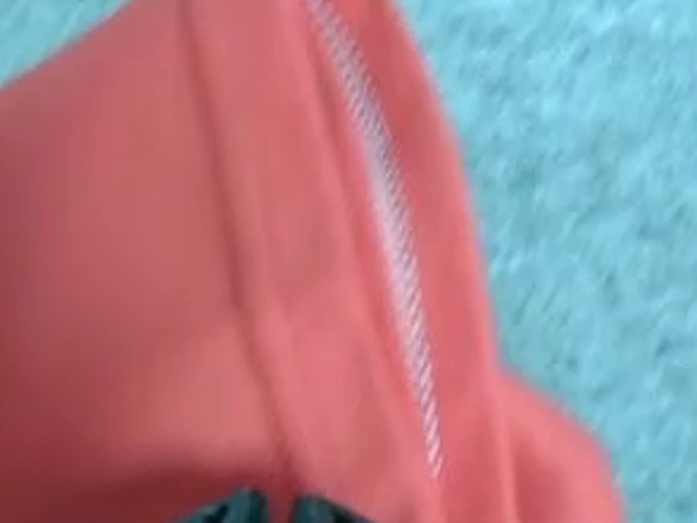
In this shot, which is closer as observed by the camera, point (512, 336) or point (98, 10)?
point (512, 336)

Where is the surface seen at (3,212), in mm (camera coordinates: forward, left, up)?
(178, 56, 8)

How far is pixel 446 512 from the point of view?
160mm

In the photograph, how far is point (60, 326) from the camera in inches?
6.70

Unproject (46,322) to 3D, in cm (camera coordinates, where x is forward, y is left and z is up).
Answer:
(17.1, 4.7, -1.0)

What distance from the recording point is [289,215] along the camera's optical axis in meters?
0.17

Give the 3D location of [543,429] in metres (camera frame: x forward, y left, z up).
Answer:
(0.174, -0.032, -0.028)

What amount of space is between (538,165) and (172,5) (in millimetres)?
77

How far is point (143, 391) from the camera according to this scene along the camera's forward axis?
165mm

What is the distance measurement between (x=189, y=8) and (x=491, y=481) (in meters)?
0.09

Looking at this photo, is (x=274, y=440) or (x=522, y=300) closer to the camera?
(x=274, y=440)

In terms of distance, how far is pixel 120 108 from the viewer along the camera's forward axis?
178 millimetres

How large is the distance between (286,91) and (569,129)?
0.07 m

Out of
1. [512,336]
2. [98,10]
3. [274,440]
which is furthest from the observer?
[98,10]

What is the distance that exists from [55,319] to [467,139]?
9.2 centimetres

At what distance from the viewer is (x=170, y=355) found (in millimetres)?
166

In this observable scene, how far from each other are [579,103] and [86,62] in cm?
9.7

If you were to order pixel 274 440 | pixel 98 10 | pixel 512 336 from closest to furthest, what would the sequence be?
pixel 274 440 → pixel 512 336 → pixel 98 10

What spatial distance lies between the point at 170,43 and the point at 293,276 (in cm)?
4.5

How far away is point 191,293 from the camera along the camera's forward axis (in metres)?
0.17

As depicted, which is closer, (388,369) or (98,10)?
(388,369)

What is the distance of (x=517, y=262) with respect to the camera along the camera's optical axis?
8.01 inches

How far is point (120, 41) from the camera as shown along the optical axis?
0.599 ft
